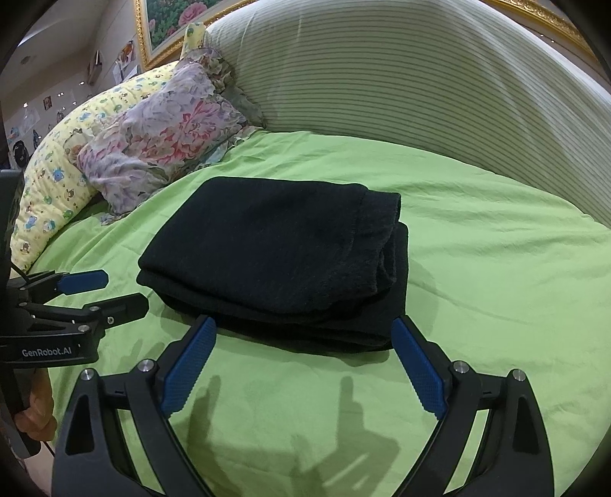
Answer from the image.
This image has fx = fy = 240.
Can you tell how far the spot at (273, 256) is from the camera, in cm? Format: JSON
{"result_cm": 17.0}
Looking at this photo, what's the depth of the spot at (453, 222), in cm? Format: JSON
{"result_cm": 23.8}
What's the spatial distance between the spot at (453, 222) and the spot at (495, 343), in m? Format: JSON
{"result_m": 0.149}
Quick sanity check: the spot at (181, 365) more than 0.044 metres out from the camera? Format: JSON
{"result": true}
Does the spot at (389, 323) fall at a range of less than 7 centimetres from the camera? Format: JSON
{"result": false}
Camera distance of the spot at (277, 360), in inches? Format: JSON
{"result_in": 6.6}
